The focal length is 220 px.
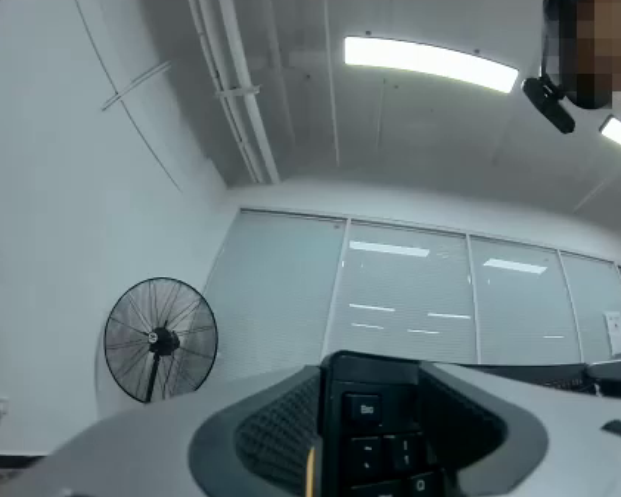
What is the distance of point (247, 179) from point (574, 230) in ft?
12.50

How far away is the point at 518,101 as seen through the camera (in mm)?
1380

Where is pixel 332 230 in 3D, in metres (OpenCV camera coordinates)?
(0.188, -0.155, 1.929)

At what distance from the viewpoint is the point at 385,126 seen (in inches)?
87.41

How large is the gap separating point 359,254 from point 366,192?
2.260 ft

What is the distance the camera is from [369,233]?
72.76 inches

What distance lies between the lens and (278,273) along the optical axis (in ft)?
5.92

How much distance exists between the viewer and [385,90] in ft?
6.30

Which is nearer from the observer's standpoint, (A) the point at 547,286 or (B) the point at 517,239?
(A) the point at 547,286

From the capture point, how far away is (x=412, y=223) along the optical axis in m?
1.80

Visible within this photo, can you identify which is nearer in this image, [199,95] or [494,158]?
[199,95]

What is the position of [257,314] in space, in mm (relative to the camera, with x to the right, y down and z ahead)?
(-407, 489, 1656)

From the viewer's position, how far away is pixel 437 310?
55.15 inches

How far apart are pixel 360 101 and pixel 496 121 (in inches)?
58.50

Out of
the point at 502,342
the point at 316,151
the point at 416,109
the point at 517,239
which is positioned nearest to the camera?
the point at 502,342

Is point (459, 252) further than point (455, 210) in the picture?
No

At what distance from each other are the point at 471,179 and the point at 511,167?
2.348 ft

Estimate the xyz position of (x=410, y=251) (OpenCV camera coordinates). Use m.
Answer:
(0.815, 0.019, 1.690)

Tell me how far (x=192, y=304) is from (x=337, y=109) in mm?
2280

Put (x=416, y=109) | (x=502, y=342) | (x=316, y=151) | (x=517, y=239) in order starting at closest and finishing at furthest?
(x=502, y=342) < (x=517, y=239) < (x=416, y=109) < (x=316, y=151)

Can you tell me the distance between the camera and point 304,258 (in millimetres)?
1832

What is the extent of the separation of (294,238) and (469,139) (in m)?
2.20

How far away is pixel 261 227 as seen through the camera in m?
2.08
